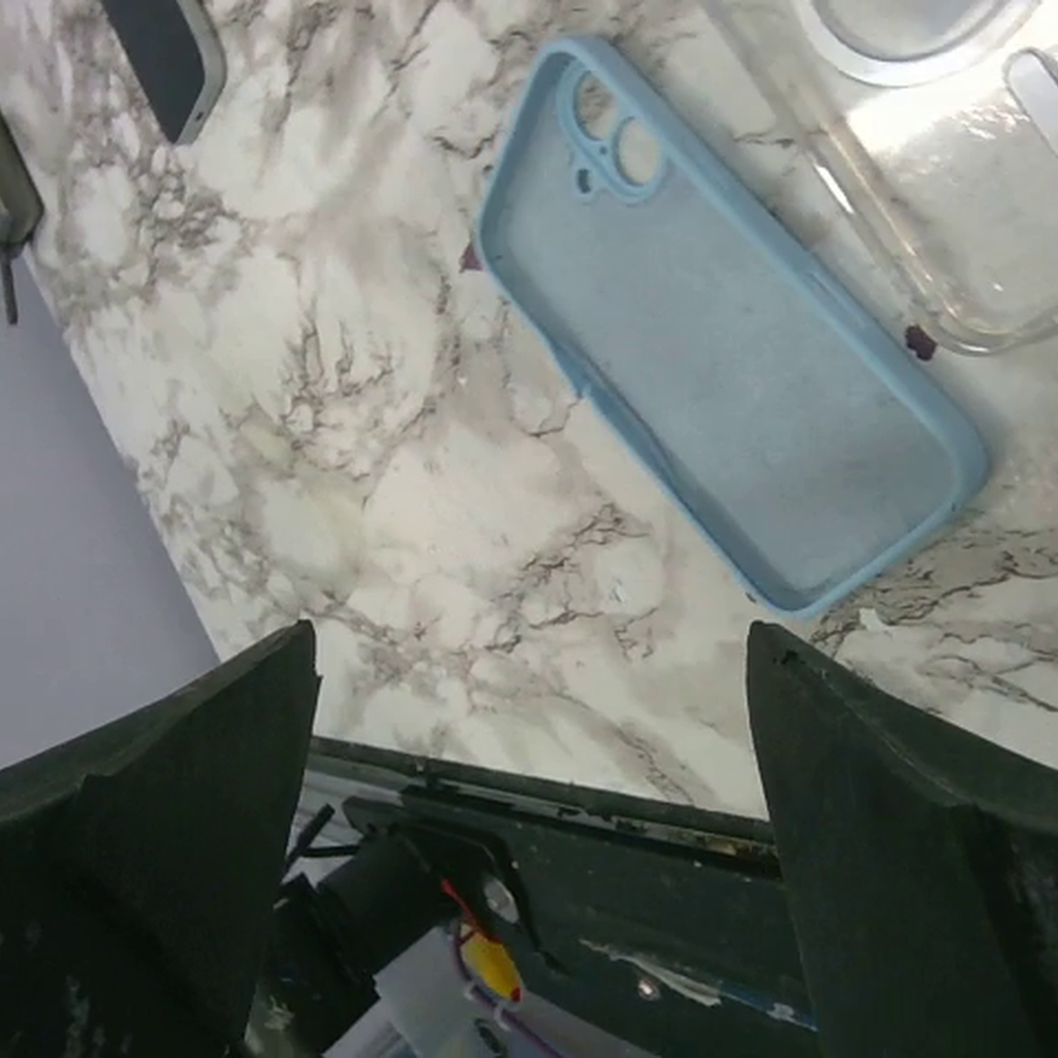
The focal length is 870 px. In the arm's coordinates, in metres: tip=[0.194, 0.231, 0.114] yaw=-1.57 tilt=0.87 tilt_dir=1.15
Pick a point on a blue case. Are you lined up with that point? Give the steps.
Blue case: at (816, 457)
Spot straight below the gripper: (856, 455)
Error right in the image ≈ -0.010 m
Error up in the image ≈ -0.004 m
Image right, in the arm's axes = (cos(yaw), sin(yaw)) = (cos(-1.57), sin(-1.57)) = (0.001, -1.000)
Image up, in the arm's axes = (-sin(yaw), cos(yaw)) = (1.000, 0.001)
Move = error right × image right + error up × image up = -0.010 × (0.001, -1.000) + (-0.004) × (1.000, 0.001) = (-0.004, 0.010) m
Goal = tip + move = (0.194, 0.231) + (-0.004, 0.010) = (0.190, 0.241) m
Distance to move = √((-0.004)² + 0.010²) = 0.011 m
Lined up (within 0.02 m)? 0.011 < 0.02, so yes
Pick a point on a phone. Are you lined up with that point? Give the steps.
Phone: at (170, 42)
Spot straight below the gripper: (856, 455)
Error right in the image ≈ -0.313 m
Error up in the image ≈ 0.087 m
Image right, in the arm's axes = (cos(yaw), sin(yaw)) = (cos(-1.57), sin(-1.57)) = (0.001, -1.000)
Image up, in the arm's axes = (-sin(yaw), cos(yaw)) = (1.000, 0.001)
Move = error right × image right + error up × image up = -0.313 × (0.001, -1.000) + 0.087 × (1.000, 0.001) = (0.087, 0.313) m
Goal = tip + move = (0.194, 0.231) + (0.087, 0.313) = (0.281, 0.544) m
Distance to move = √(0.087² + 0.313²) = 0.325 m
Lined up (within 0.02 m)? 0.325 ≥ 0.02, so no
